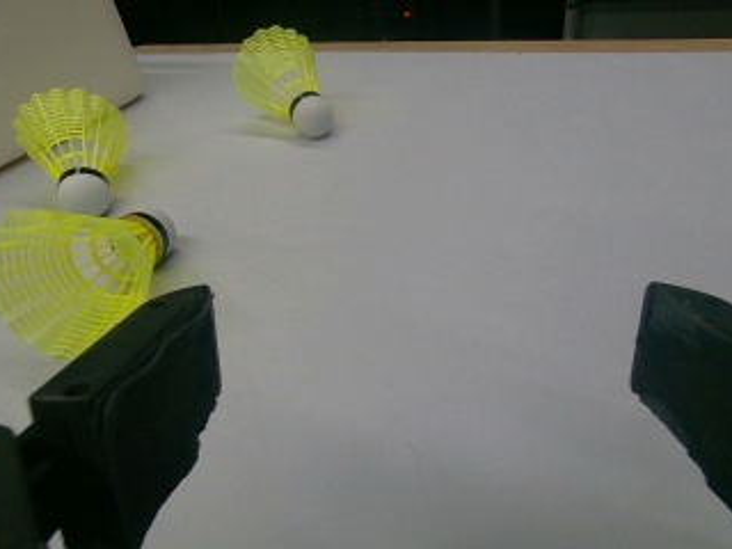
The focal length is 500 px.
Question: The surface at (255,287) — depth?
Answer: 22.6 cm

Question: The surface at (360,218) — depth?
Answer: 25.5 cm

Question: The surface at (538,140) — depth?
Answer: 28.8 cm

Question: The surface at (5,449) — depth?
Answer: 5.7 cm

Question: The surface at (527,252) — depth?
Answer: 21.4 cm

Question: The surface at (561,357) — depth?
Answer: 16.8 cm

